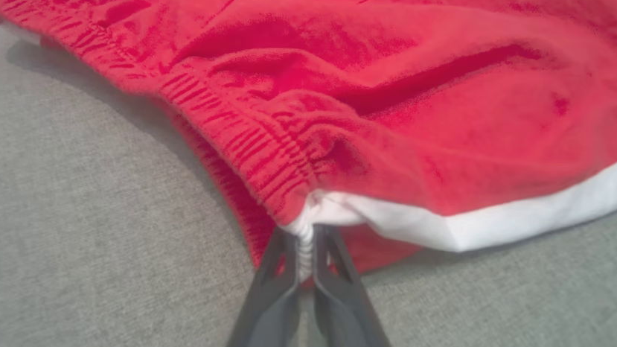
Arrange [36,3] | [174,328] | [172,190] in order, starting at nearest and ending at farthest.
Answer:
[174,328] → [172,190] → [36,3]

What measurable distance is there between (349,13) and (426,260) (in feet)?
0.346

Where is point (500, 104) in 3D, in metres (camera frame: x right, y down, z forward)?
(0.079, -0.028, 0.152)

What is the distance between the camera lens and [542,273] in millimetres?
124

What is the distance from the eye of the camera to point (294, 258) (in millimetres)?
86

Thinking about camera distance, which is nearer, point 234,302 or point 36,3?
point 234,302

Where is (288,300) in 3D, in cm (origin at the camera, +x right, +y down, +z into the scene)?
(-0.4, 2.7, 7.5)

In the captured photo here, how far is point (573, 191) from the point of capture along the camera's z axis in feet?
0.442

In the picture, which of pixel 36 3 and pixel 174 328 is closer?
pixel 174 328

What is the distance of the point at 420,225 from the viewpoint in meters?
0.107

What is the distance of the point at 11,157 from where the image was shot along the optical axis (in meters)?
0.133

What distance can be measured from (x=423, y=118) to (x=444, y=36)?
0.040m

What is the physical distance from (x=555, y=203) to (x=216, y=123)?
0.122m

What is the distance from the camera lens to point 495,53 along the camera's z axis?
161 millimetres

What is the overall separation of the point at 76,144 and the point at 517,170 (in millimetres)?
162

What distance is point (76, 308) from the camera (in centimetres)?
10.5

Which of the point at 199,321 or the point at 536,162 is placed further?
the point at 536,162

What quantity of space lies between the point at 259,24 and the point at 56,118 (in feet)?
0.292

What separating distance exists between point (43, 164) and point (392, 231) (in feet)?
0.410

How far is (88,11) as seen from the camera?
158 mm

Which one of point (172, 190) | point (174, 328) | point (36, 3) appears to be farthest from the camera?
point (36, 3)

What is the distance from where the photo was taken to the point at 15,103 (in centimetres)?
15.0

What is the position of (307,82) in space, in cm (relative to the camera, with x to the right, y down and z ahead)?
(0.0, -3.4, 13.9)
